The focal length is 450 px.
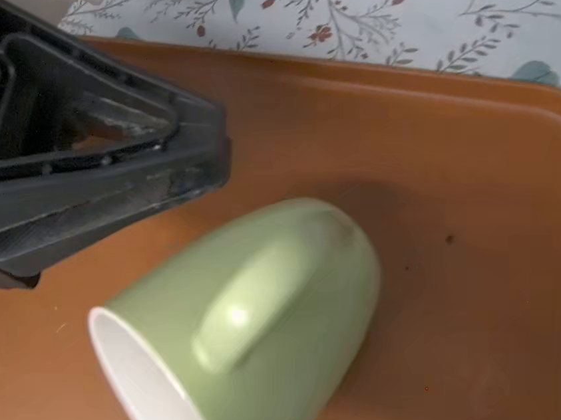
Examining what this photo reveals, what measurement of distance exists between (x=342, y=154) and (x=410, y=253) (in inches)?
2.50

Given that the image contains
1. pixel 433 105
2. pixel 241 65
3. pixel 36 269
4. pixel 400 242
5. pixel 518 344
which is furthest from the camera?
pixel 241 65

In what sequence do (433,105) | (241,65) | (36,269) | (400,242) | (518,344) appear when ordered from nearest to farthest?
(36,269), (518,344), (400,242), (433,105), (241,65)

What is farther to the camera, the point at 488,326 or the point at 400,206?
the point at 400,206

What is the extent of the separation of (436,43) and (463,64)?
20mm

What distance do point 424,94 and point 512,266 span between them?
0.099 meters

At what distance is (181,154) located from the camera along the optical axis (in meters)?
0.118

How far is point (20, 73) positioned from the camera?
11.7cm

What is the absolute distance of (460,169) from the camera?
0.841 feet

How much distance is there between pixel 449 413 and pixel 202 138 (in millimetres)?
165

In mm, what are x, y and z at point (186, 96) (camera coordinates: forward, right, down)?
(128, -28, -31)

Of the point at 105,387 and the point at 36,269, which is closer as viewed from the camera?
the point at 36,269

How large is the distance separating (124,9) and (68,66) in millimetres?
254

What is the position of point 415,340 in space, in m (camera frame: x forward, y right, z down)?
(0.225, 0.060, 0.057)

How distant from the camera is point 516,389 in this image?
0.215 meters

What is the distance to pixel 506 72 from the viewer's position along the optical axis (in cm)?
28.1

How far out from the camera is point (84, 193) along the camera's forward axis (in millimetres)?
110

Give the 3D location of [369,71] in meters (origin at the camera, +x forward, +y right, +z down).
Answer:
(0.277, 0.048, -0.076)

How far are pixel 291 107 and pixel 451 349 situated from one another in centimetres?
15.1

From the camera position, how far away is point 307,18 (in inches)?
12.34

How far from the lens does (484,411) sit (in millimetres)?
212

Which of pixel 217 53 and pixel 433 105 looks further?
pixel 217 53

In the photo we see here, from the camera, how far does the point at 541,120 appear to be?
0.262m
